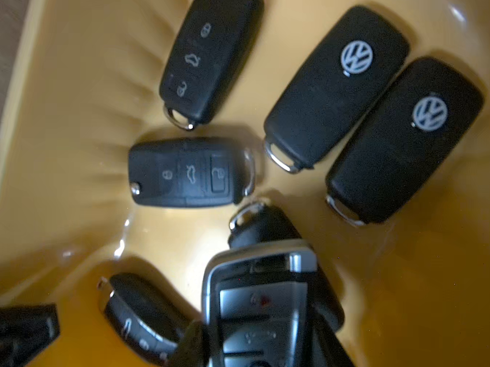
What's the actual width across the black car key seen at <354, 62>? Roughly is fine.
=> I'd say 3 centimetres.
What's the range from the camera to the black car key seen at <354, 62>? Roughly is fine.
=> It's 10 centimetres away.
